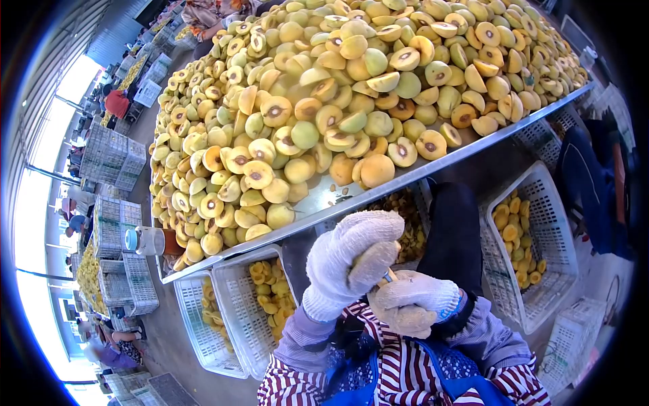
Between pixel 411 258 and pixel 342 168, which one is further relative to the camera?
pixel 411 258

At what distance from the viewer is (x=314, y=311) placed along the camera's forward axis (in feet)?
0.749

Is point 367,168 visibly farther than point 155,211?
No

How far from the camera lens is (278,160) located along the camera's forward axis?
0.483 metres

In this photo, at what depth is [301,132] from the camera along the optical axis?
426mm

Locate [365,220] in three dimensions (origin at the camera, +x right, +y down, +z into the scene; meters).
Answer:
(0.040, 0.020, 0.199)

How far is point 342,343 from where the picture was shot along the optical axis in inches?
10.59

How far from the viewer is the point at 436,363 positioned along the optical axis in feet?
0.630

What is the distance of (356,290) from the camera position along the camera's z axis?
0.618 ft

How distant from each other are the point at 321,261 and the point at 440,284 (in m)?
0.151

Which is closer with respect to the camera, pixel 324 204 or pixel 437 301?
pixel 437 301

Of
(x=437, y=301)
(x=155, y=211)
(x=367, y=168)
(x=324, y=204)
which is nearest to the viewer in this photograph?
(x=437, y=301)

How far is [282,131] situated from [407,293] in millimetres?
397

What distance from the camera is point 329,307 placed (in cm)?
22.0

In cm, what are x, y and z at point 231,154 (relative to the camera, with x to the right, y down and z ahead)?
(-22.6, -11.1, 46.5)

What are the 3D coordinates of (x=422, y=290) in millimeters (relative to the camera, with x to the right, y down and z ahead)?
(107, 99, 193)

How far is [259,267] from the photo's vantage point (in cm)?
85.8

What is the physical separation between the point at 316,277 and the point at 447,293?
16.3cm

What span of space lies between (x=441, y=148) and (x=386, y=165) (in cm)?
13.2

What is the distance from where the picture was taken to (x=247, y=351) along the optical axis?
25.44 inches

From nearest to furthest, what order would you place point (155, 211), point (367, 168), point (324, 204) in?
point (367, 168) < point (324, 204) < point (155, 211)

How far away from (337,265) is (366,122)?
0.338 m

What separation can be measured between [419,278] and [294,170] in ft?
1.139
